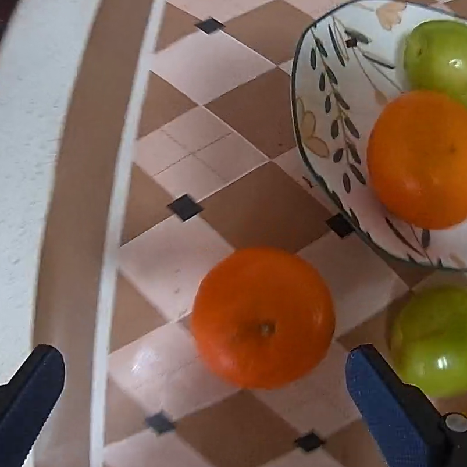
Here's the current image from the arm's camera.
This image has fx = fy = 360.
If I drag the green apple near [448, 331] straight toward the glossy round orange near [263, 320], which way does it move in the image, right or left? Return JSON. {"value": "left"}
With the gripper at the image centre, which of its sides is more likely to bump the green apple near [448, 331], left or right? Return JSON. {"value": "right"}
